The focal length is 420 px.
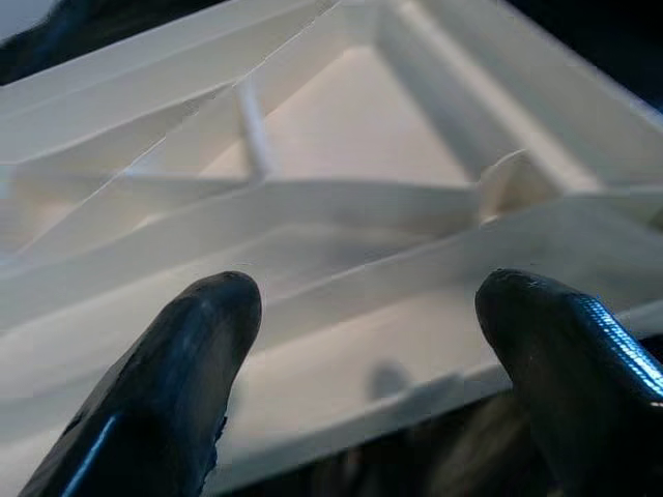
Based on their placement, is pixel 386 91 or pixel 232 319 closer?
pixel 232 319

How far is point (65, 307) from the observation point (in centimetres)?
18.2

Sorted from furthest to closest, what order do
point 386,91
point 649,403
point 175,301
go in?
point 386,91, point 175,301, point 649,403

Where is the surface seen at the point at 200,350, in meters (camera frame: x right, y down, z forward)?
(-0.022, 0.017, 0.069)

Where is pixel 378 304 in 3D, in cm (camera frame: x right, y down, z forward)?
(1.6, 2.0, 15.2)

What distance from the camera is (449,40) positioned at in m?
0.216

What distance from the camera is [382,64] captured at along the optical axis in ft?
0.765

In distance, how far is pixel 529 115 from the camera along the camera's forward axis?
0.179m

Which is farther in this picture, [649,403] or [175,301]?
[175,301]

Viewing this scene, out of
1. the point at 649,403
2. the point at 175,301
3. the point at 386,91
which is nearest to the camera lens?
the point at 649,403

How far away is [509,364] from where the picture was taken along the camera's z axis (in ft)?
0.291

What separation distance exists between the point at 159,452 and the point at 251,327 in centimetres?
4.0

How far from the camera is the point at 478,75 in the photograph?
195mm

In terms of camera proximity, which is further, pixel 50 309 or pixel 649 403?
pixel 50 309

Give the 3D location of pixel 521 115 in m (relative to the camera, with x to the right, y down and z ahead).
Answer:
(0.079, -0.057, 0.179)

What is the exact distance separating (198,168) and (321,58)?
0.308 ft

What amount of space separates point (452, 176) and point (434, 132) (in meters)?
0.030

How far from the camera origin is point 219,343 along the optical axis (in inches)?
3.03

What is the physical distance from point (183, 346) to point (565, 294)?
65mm

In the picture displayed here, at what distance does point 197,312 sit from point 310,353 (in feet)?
0.258

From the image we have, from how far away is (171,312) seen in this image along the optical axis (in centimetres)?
7.4

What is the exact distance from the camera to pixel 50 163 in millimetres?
228

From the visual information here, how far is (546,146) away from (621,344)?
4.83 inches
